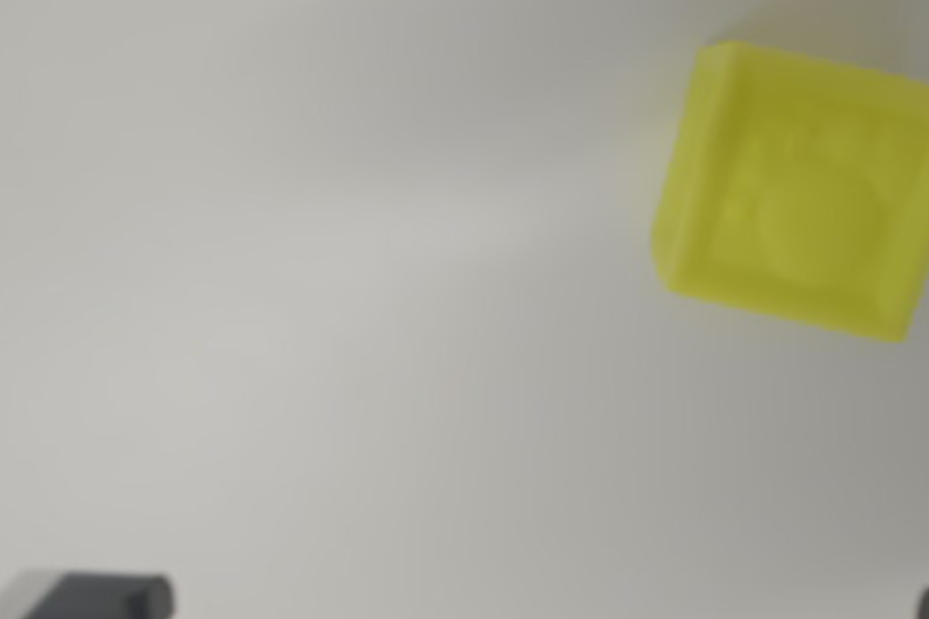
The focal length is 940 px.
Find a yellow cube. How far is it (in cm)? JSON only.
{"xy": [816, 192], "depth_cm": 19.9}
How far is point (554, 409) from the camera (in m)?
0.269
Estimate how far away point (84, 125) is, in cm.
24.9
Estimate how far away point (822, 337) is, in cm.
26.2
